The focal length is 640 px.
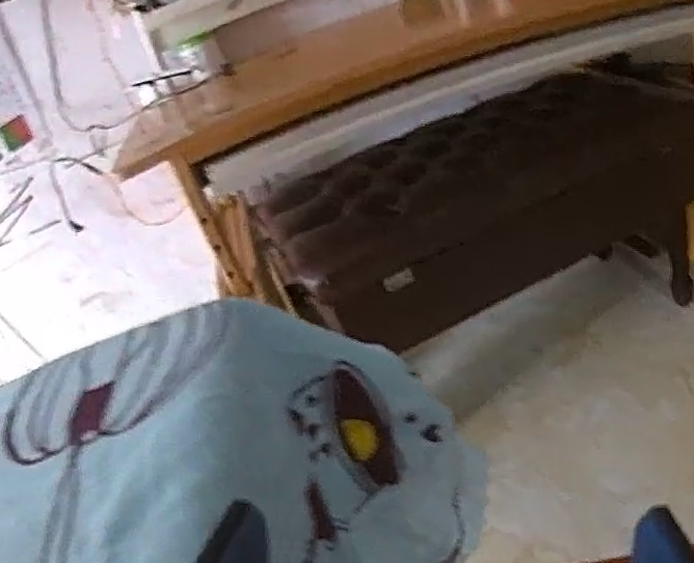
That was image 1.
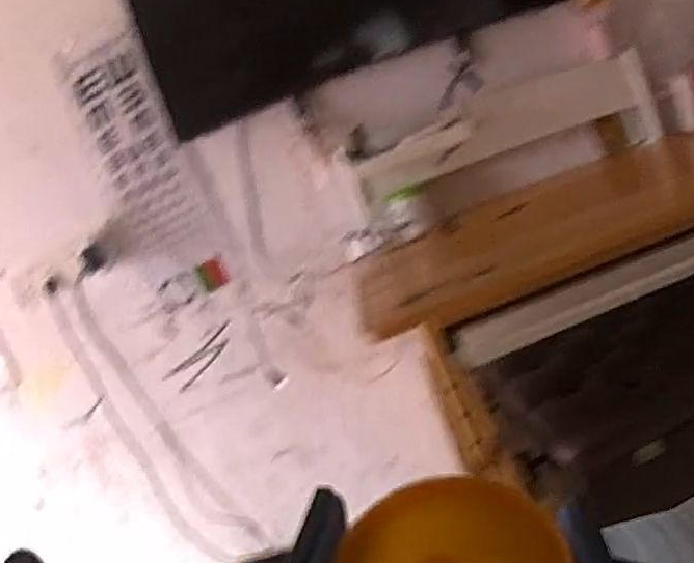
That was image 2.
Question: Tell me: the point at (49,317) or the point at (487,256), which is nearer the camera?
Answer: The point at (487,256)

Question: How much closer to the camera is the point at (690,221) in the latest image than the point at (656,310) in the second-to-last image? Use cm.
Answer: 46.6 centimetres

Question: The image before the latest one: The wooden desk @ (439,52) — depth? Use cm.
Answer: About 90.8 centimetres

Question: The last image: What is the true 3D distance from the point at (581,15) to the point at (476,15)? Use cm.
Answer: About 27.3 centimetres

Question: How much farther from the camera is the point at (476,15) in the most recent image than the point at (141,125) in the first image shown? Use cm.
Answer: 25.0 centimetres

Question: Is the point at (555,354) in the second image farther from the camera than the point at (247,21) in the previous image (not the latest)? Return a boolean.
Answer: False

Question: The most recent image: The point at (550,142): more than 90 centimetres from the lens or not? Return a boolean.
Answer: True

